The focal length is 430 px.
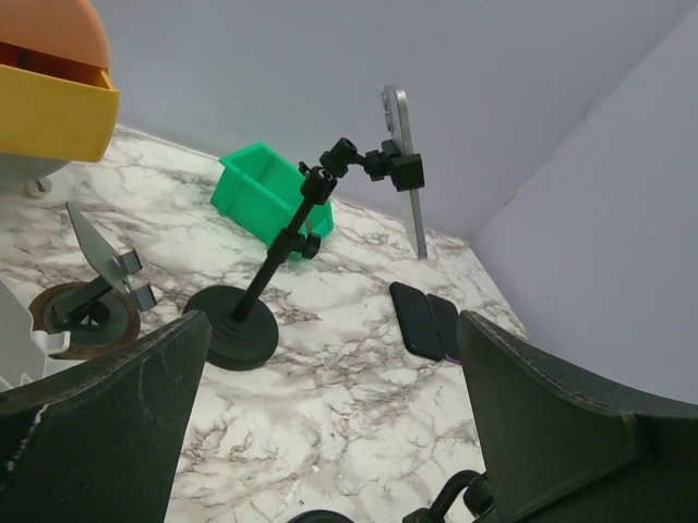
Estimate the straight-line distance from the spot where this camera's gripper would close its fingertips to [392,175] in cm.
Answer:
21.4

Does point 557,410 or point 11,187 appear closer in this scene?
point 557,410

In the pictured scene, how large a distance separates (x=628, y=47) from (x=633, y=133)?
0.548ft

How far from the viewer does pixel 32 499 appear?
0.07 metres

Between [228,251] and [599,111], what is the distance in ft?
2.80

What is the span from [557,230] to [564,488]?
98.9cm

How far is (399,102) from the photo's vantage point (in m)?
0.32

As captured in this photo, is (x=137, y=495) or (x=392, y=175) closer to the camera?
(x=137, y=495)

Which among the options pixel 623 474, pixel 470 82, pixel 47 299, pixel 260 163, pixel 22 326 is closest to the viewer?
pixel 623 474

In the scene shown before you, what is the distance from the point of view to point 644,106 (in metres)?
0.86

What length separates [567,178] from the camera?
964 mm

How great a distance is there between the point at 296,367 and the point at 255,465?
131 millimetres

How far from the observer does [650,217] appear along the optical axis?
2.666ft

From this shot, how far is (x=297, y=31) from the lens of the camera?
0.64 meters

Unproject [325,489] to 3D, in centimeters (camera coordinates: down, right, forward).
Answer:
(22.0, -2.7, 42.0)

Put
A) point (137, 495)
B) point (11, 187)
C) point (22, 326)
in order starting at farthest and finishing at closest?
point (11, 187) > point (22, 326) > point (137, 495)

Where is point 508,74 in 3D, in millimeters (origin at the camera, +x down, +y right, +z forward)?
(-364, 296, 803)

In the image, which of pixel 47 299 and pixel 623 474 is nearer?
pixel 623 474

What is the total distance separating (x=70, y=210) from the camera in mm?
320

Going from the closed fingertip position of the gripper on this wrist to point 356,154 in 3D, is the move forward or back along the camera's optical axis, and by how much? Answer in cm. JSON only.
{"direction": "forward", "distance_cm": 21.8}

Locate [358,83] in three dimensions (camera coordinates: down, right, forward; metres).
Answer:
(-0.314, 0.010, 0.729)

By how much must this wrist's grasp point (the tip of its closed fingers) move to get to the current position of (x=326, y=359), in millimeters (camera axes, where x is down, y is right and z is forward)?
(99, -26, 397)

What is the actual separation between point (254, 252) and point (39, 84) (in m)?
0.32

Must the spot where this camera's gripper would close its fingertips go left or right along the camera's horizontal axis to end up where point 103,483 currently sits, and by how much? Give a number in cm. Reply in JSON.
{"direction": "left", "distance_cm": 4.3}

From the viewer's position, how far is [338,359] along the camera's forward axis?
55.9 cm

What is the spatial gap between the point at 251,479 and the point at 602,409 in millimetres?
387

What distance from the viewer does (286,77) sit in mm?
685
